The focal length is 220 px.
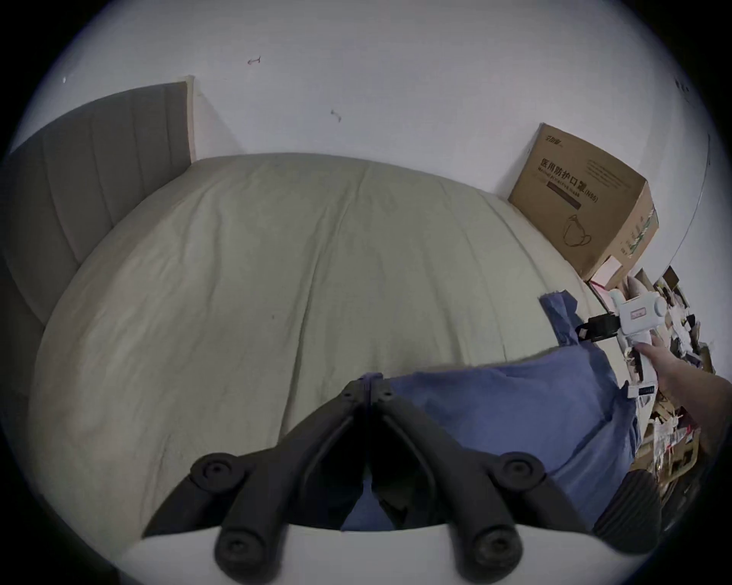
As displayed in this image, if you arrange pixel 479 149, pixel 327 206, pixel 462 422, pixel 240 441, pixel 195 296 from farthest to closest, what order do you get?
pixel 479 149
pixel 327 206
pixel 195 296
pixel 462 422
pixel 240 441

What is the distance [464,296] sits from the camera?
30.5 centimetres

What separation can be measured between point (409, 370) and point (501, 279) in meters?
0.282

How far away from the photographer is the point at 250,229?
12.45 inches

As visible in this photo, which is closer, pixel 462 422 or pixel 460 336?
pixel 462 422

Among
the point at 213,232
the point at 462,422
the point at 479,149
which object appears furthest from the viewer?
the point at 479,149

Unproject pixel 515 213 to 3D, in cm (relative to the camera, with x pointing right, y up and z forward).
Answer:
(65.8, 35.2, 76.9)

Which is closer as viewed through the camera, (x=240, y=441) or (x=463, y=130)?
(x=240, y=441)

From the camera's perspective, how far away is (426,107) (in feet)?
1.998

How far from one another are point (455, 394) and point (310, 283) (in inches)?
8.17

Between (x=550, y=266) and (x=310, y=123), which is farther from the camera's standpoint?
(x=310, y=123)

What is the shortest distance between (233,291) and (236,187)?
0.353m

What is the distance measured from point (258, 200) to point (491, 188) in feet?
3.419

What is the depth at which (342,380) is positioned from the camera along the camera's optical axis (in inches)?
7.45

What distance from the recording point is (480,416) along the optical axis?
17.7 centimetres

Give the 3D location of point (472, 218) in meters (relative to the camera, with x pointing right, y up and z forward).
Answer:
(0.297, 0.210, 0.540)

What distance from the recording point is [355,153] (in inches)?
29.19

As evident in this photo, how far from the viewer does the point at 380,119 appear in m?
0.644

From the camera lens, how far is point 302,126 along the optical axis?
0.630 m

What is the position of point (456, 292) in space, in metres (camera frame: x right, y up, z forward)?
(0.135, 0.001, 0.305)

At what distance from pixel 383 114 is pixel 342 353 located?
847 mm

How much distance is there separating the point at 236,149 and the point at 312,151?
1.038ft

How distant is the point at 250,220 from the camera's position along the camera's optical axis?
33.2 cm
